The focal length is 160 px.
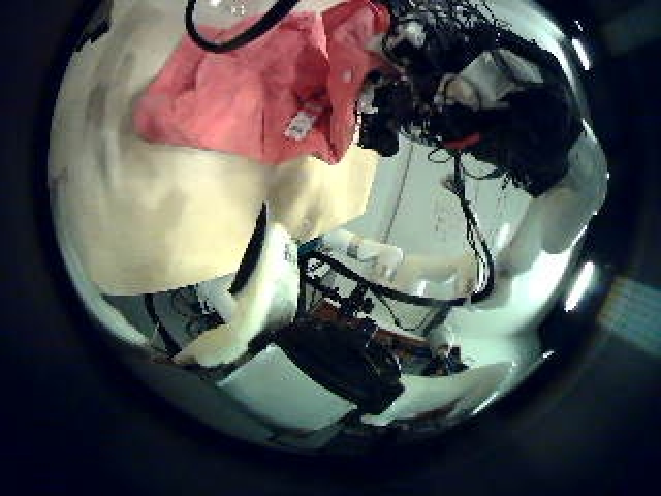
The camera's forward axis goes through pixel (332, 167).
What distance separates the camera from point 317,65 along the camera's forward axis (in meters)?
0.24

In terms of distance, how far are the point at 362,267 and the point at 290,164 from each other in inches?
55.40

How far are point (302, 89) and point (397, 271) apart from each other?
58.6cm

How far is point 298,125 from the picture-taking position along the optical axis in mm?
259

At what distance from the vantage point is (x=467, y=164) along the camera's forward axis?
0.99 m

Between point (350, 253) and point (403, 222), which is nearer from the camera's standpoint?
point (350, 253)

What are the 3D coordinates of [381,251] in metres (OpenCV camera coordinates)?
(0.173, 0.300, 0.507)

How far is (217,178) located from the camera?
189 mm

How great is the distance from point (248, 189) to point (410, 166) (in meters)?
1.25

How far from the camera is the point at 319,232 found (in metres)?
0.49

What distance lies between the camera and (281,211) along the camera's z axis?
320 mm

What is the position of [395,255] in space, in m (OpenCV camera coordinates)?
(0.219, 0.307, 0.480)

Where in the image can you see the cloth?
(238, 94)

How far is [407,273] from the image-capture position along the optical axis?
0.41m

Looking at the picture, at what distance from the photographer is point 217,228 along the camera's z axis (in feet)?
0.65

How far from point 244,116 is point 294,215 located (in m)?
0.26

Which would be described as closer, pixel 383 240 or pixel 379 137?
pixel 379 137

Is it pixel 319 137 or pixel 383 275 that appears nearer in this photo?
pixel 319 137
